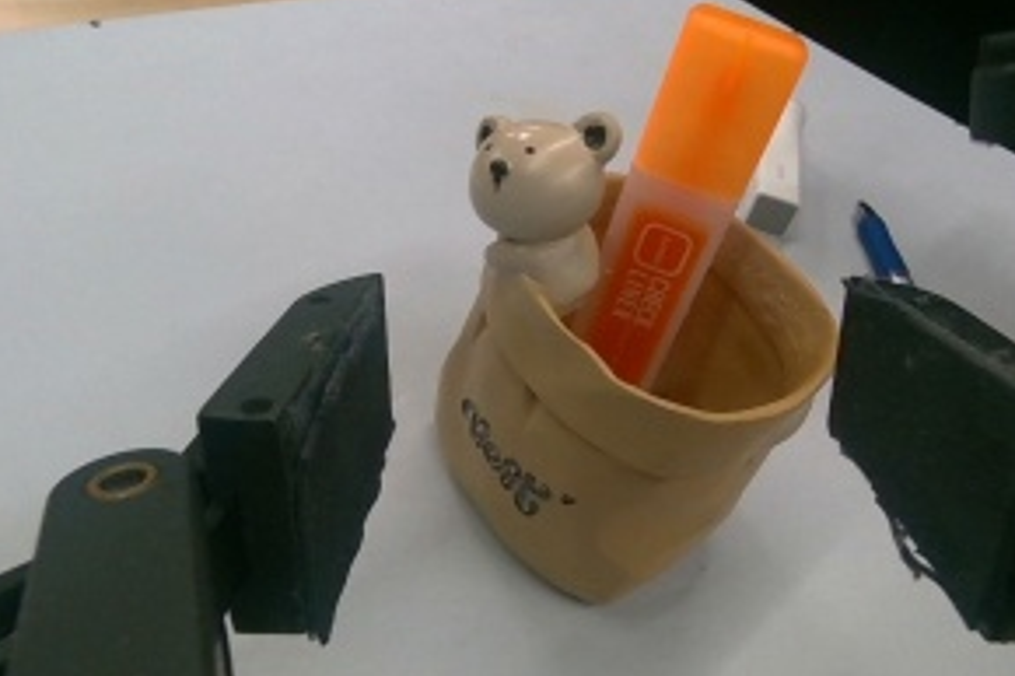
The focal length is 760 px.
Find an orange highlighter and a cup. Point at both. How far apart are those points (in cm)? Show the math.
Orange highlighter: pixel (687, 197), depth ≈ 16.9 cm
Cup: pixel (565, 478), depth ≈ 16.1 cm
Difference in the image plane ≈ 6.6 cm
Depth difference = 16.9 − 16.1 = 0.8 cm
Total distance = √(difference in the image plane² + depth difference²) = √(6.6² + 0.8²) = 6.6 cm
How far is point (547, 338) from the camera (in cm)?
15.0
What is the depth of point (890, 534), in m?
0.22
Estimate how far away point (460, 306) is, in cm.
25.7
